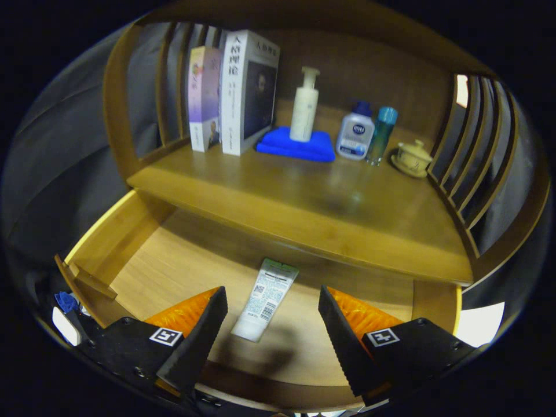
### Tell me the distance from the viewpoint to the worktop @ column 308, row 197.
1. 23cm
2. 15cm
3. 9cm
1.

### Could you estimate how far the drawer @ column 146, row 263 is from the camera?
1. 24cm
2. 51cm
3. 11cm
1.

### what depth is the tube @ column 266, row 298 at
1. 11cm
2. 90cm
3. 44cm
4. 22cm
4.

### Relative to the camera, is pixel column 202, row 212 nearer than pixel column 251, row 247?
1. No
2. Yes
2.

